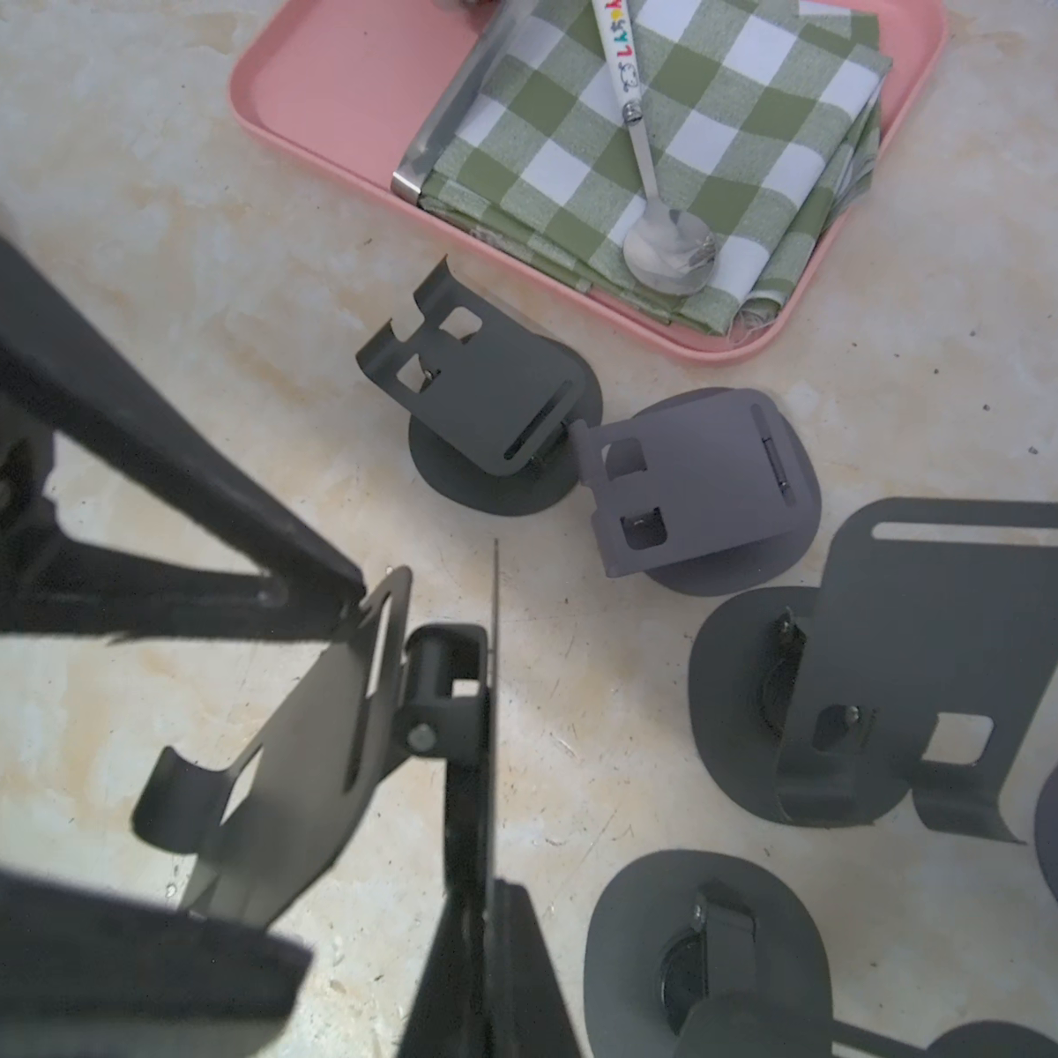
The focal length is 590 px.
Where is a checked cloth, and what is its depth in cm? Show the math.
Location: (764, 78)
Edges: (498, 65), (846, 201)
Span in the image = sqrt((846 - 498)^2 + (201 - 65)^2) = 374 px
Actual span ≈ 16.8 cm
Depth = focal length * actual span / span in the image = 590 * 16.8 / 374 = 26.5 cm
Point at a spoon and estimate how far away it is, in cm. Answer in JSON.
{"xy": [671, 240], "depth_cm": 25.1}
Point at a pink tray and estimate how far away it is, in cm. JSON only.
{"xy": [347, 68], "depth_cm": 31.9}
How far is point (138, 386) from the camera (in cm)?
9.0
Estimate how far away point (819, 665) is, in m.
0.152
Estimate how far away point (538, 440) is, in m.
0.238
